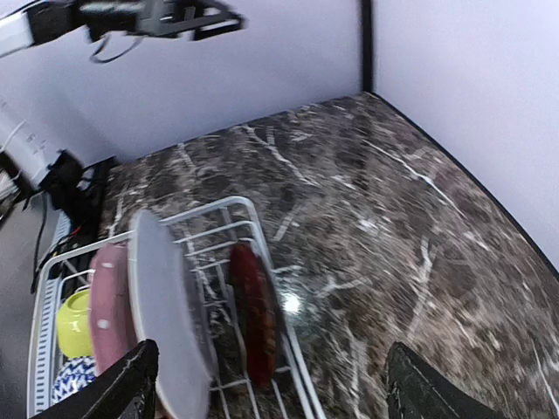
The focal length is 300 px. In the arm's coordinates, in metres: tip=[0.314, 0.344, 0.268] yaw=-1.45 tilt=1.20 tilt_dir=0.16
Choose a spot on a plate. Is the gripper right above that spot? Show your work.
Plate: at (163, 307)
Spot straight below the gripper: (301, 413)
Offset right in the picture ≈ -0.093 m
Offset up in the picture ≈ 0.063 m
Picture right, in the arm's axes = (cos(yaw), sin(yaw)) = (cos(-1.45), sin(-1.45)) = (0.121, -0.993)
Picture up, in the arm's axes = (-sin(yaw), cos(yaw)) = (0.993, 0.121)
Move = offset right · picture right + offset up · picture up = -0.093 · (0.121, -0.993) + 0.063 · (0.993, 0.121) = (0.051, 0.100) m
Goal = tip + move = (0.314, 0.344) + (0.051, 0.100) = (0.365, 0.444) m
Distance to move = √(0.051² + 0.100²) = 0.112 m
Lined up (within 0.02 m)? 0.112 ≥ 0.02, so no
